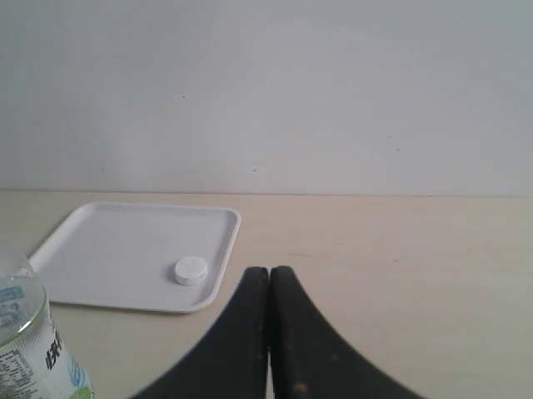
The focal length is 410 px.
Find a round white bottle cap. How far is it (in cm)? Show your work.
Pixel: (191, 268)
Opposite edges: (175, 270), (206, 270)
Size in the image = 206 - 175 = 31 px
Physical size ≈ 3.9 cm
Depth = focal length · physical size / size in the image = 410 · 3.9 / 31 = 51.6 cm
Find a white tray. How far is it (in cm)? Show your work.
Pixel: (110, 257)
Opposite edges: (35, 251), (227, 261)
Size in the image = √((227 - 35)² + (261 - 251)²) = 192 px
Physical size ≈ 26.2 cm
Depth = focal length · physical size / size in the image = 410 · 26.2 / 192 = 55.9 cm
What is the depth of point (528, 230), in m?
0.55
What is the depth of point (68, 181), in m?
0.70
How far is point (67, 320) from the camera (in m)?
0.47
